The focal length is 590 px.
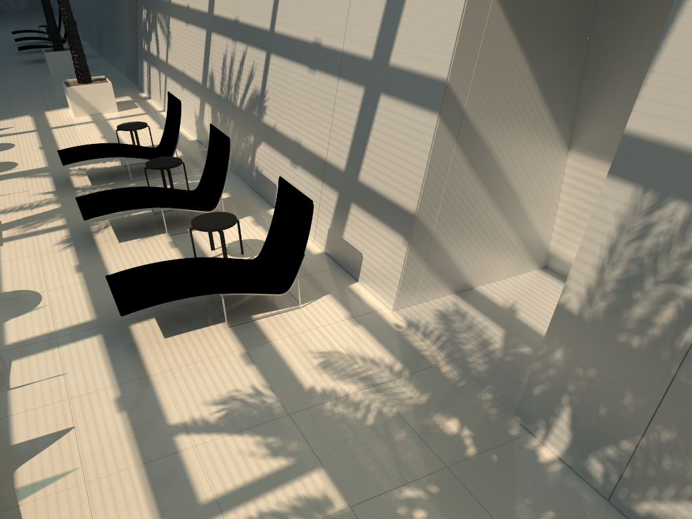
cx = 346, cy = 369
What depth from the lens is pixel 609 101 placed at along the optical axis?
564 centimetres

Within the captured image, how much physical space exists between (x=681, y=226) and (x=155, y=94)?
14.4 metres

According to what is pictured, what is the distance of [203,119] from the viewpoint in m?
11.4

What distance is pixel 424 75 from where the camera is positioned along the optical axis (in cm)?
542

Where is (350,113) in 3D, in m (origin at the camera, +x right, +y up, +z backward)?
(0.05, 2.88, -6.64)

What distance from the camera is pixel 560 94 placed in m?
5.81

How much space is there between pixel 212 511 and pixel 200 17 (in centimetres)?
1032

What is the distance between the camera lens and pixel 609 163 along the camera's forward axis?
583 cm

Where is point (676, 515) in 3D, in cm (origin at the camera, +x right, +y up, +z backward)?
(208, -92, -370)

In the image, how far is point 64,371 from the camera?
18.3ft

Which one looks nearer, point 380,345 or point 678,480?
point 678,480

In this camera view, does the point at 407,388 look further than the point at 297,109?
No

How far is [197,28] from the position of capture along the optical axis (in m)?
11.2

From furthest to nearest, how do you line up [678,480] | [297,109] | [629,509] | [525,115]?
[297,109], [525,115], [629,509], [678,480]

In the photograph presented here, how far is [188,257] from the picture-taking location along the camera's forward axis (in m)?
7.52

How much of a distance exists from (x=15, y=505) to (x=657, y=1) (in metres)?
6.49

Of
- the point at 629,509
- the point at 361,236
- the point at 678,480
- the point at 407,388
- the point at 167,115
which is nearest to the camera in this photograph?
the point at 678,480

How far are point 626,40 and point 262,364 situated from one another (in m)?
4.43

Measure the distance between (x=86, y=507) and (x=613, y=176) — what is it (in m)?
4.26

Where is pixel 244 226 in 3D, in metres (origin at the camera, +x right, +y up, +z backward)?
(-1.43, 2.00, -8.27)

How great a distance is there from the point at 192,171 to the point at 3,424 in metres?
6.63

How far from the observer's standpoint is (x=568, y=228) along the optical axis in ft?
21.5

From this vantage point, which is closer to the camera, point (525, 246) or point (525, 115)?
point (525, 115)
